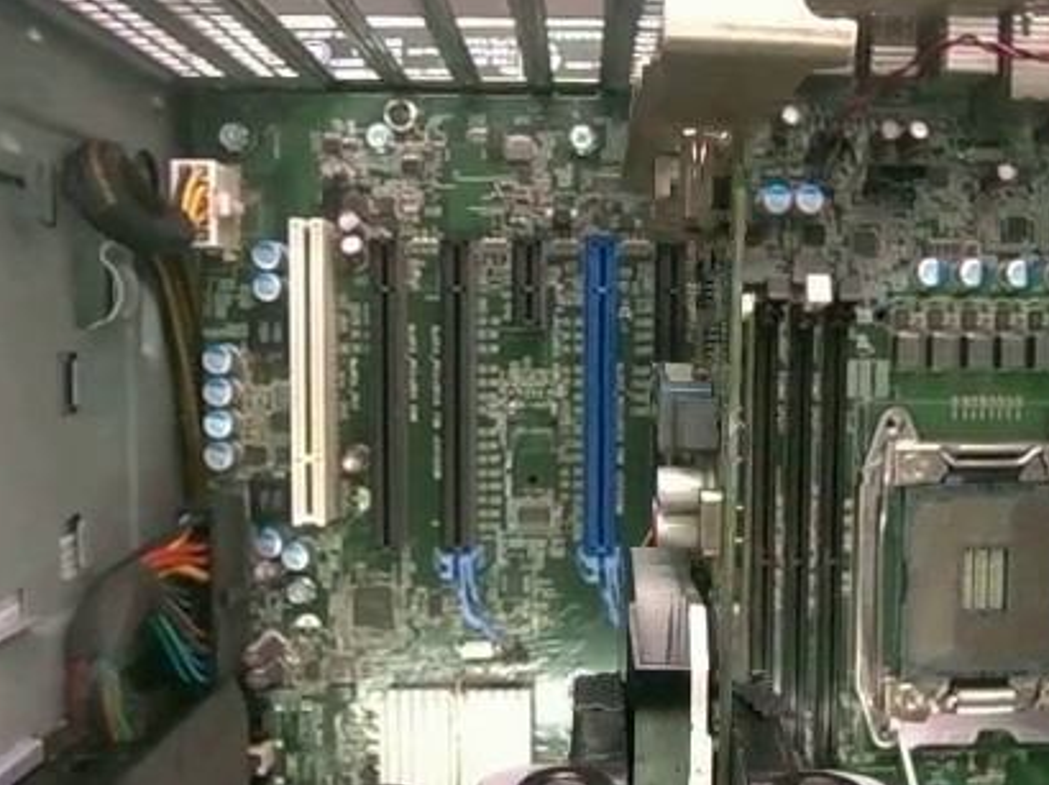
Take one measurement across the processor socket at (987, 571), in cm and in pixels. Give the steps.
Real size ≈ 8.4 cm
Endpoints: (987, 443), (987, 727)
Size in the image = 727 - 443 = 284 px
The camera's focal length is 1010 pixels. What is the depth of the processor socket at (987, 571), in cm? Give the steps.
Distance = focal length × real size / size in the image = 1010 × 8.4 / 284 = 29.9 cm
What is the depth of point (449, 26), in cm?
23.5
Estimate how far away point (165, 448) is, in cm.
28.2
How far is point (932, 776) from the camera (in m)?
0.31
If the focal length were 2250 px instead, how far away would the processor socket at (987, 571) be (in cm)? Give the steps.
Distance = focal length × real size / size in the image = 2250 × 8.4 / 284 = 66.5 cm
